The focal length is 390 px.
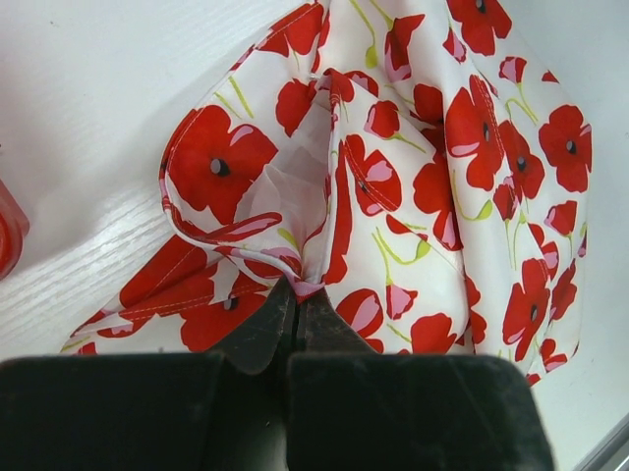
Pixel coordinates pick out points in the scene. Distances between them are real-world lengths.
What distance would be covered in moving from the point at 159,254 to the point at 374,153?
0.440 ft

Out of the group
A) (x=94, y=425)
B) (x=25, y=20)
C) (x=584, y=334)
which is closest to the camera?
(x=94, y=425)

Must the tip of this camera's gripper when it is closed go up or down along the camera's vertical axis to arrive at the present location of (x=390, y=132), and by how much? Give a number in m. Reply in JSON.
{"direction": "up", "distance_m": 0.078}

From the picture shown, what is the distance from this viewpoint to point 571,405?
1.124 feet

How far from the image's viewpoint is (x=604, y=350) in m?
0.350

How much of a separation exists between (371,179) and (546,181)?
0.515 feet

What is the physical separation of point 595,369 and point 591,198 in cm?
15.7

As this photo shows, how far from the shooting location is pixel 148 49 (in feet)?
0.704

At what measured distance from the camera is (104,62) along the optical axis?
0.684 feet

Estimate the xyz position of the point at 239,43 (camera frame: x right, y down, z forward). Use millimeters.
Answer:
(-47, -118, 228)

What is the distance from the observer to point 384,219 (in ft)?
0.683

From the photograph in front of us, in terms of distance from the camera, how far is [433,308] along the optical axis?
22.3 centimetres

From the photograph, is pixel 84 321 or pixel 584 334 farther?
pixel 584 334

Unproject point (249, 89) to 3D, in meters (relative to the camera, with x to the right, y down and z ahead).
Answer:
(-0.039, -0.087, 0.219)

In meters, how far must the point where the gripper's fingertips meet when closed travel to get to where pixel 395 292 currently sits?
0.077

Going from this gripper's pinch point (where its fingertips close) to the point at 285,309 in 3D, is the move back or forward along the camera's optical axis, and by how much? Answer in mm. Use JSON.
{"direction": "back", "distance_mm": 44}

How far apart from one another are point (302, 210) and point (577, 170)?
0.227 metres

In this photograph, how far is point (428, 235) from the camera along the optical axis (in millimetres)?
221

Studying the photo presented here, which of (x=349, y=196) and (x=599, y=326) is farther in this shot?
(x=599, y=326)

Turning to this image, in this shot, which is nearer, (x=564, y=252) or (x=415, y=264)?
(x=415, y=264)

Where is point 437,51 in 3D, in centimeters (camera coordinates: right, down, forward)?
(6.4, -10.1, 20.3)

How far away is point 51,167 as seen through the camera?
20.5cm

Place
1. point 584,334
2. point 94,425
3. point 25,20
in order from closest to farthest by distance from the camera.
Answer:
1. point 94,425
2. point 25,20
3. point 584,334

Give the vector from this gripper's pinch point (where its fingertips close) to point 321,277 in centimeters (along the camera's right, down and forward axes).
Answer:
(0.8, -0.2, 0.2)

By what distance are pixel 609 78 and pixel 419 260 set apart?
264mm

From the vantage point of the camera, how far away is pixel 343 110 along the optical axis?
212 mm

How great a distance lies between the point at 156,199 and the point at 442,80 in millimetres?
173
